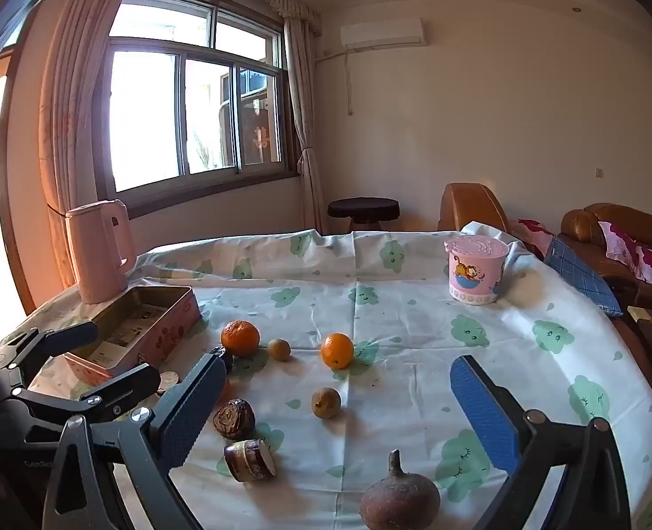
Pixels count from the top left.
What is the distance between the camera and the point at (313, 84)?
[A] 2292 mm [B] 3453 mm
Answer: [A]
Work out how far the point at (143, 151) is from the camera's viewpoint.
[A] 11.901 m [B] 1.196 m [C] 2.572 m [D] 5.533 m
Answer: [B]
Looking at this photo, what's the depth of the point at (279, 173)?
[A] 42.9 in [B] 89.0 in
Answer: [B]
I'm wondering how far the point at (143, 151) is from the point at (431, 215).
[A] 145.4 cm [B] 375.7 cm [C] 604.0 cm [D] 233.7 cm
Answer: [D]
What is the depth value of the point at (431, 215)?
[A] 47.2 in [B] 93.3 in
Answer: [B]
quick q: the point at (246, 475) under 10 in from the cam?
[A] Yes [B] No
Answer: [A]
